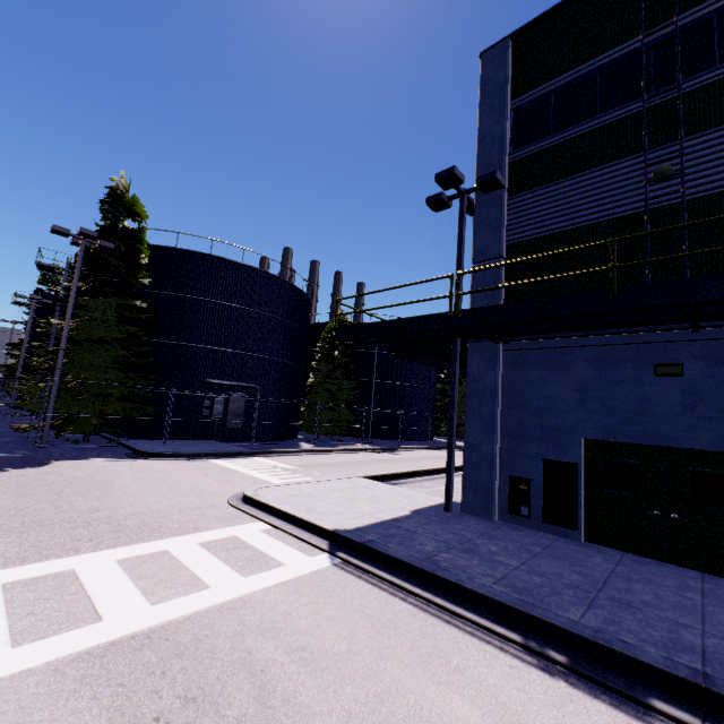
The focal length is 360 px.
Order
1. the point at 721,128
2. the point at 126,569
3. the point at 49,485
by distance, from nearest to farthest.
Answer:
the point at 126,569 → the point at 721,128 → the point at 49,485

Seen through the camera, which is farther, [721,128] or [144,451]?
[144,451]

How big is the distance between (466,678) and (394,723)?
1.12 metres

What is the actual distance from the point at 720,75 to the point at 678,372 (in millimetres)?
6755

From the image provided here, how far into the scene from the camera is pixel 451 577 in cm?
598

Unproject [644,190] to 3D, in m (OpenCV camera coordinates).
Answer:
(6.79, -4.12, 8.71)

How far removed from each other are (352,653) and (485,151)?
13.2 m

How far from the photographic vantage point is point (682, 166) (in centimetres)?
811

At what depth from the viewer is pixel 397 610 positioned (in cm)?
538

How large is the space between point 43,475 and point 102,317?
940 cm

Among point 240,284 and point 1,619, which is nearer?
point 1,619

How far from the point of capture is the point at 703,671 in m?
4.13

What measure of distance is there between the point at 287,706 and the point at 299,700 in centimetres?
13

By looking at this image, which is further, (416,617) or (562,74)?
(562,74)

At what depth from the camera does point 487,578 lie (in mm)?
6102

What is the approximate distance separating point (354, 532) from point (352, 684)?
4.04 meters

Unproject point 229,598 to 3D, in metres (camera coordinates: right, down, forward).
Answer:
(-1.95, 3.48, 5.31)

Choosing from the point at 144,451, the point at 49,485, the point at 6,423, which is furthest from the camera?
the point at 6,423

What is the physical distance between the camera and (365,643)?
15.0 feet

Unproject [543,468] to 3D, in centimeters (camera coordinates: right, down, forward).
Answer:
(463, 272, 923)

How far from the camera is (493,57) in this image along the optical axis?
1195 cm

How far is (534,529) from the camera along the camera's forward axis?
9.17 m

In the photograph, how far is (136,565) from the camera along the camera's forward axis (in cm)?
612
